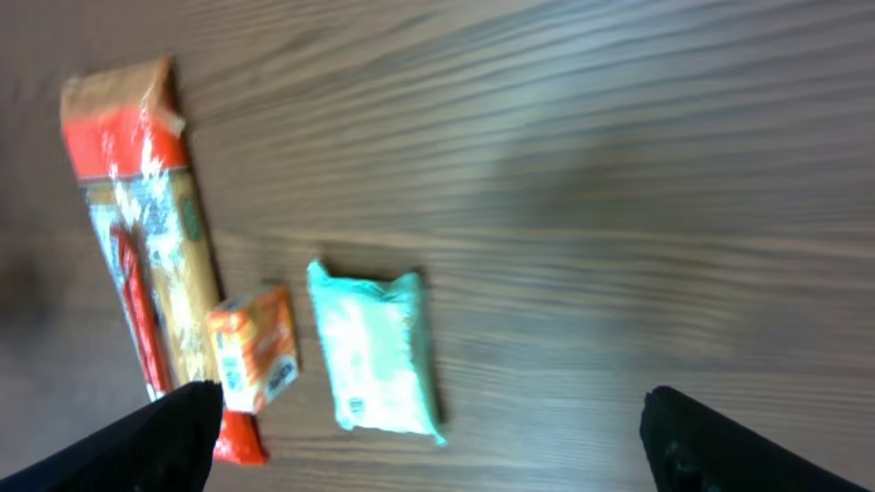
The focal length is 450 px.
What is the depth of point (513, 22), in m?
0.223
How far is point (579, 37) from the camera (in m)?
0.215
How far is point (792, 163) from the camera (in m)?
0.202
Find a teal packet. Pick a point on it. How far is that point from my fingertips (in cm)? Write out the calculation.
Where the fingertips would meet: pixel (432, 407), depth ≈ 9.5 cm
Teal packet: pixel (372, 323), depth ≈ 27.1 cm
Forward = object depth - fingertip depth = 27.1 - 9.5 = 17.6 cm
Right of the fingertips ≈ -3.7 cm
Down from the fingertips ≈ 1.3 cm
Straight-line distance = sqrt(forward^2 + right^2 + down^2) = sqrt(17.6^2 + (-3.7)^2 + 1.3^2) = 18.0 cm
